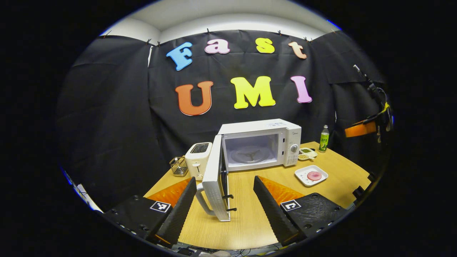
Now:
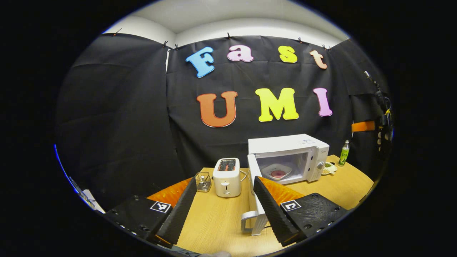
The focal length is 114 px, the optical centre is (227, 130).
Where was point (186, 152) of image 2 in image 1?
[167, 141]
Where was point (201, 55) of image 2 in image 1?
[181, 50]
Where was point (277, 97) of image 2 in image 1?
[252, 85]
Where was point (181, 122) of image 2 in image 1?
[161, 112]
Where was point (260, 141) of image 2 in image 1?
[232, 125]
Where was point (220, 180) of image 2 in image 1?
[191, 161]
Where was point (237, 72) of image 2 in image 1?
[214, 64]
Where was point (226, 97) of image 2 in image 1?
[202, 87]
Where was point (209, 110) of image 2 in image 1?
[186, 100]
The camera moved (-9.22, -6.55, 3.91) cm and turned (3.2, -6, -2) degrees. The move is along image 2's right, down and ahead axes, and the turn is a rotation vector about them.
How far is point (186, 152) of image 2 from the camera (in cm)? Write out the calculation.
In image 1: (167, 141)
Lens distortion: too large to triangulate
Estimated depth ≈ 92.2 cm
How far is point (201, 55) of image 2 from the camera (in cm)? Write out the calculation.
In image 1: (181, 50)
Lens distortion: too large to triangulate
Estimated depth ≈ 83.7 cm
